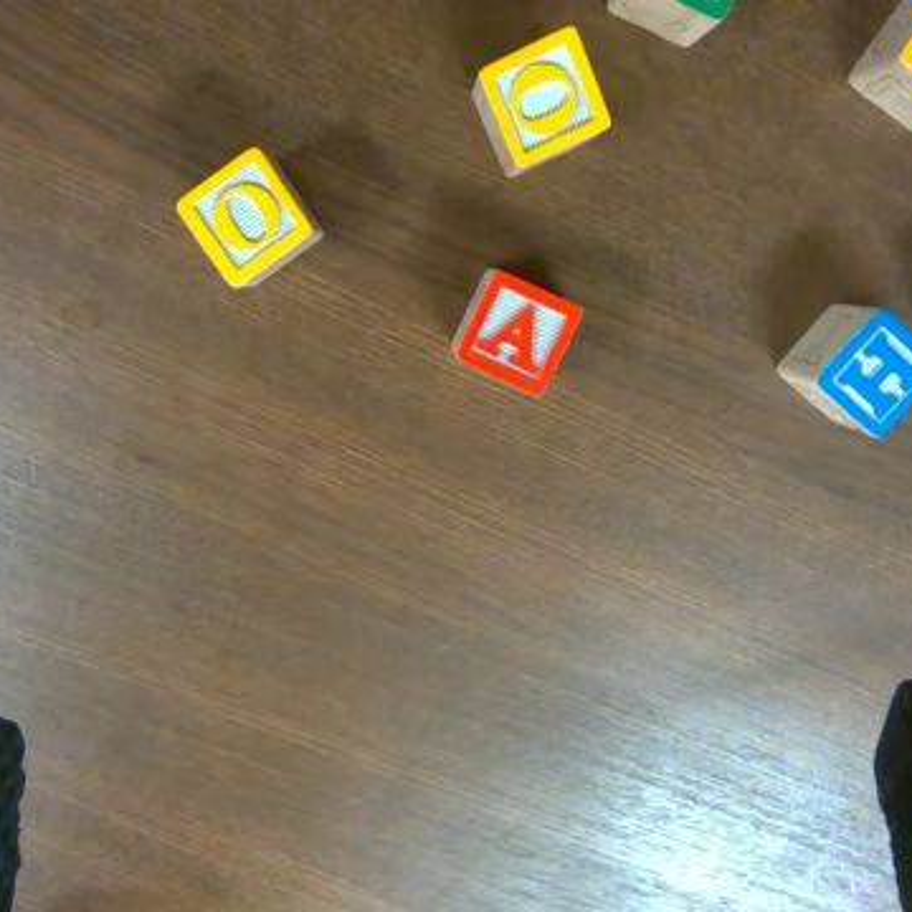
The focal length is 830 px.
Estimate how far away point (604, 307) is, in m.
0.279
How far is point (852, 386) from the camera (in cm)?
25.5
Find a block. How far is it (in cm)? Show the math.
Location: (538, 97)
Endpoints: (487, 128), (594, 76)
Size in pixels = sqrt((594 - 487)**2 + (128 - 76)**2) = 119 px
Real size ~ 3.3 cm
Distance from the camera = focal length * real size / size in pixels = 830 * 3.3 / 119 = 23.0 cm
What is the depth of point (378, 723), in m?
0.315
